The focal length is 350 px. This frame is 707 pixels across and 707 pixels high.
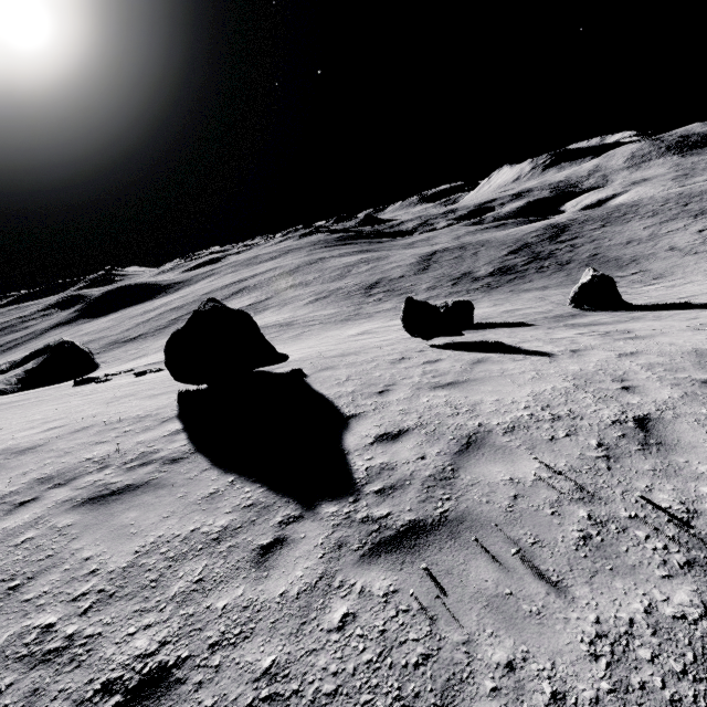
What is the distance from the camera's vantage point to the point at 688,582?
8.52ft

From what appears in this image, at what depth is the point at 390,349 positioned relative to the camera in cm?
1239

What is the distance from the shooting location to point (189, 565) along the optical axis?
349 cm

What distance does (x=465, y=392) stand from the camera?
6.53 metres

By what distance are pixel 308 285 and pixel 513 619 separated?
5982 cm

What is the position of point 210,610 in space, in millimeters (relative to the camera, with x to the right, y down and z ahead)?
(-1201, 2157, 2969)

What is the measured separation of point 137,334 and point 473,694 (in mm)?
76632

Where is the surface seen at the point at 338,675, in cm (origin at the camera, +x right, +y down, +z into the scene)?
(-10, 214, 235)

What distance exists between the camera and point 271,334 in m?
28.5

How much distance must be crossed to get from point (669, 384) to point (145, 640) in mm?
7514

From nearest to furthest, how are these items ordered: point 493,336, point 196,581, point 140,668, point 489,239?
1. point 140,668
2. point 196,581
3. point 493,336
4. point 489,239

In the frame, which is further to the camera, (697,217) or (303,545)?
(697,217)

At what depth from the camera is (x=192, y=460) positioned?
5.50 meters

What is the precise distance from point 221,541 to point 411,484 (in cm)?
215

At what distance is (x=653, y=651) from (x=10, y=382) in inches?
2017

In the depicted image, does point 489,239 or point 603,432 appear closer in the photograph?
point 603,432

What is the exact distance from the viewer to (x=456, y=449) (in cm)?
465

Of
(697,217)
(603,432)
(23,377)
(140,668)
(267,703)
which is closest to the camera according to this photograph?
(267,703)

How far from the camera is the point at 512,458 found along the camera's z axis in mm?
4254

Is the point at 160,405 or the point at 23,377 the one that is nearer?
the point at 160,405

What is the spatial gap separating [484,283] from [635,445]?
117 feet

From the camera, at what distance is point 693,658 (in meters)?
2.17

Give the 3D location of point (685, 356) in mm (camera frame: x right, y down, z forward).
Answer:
(6537, 54, 6961)
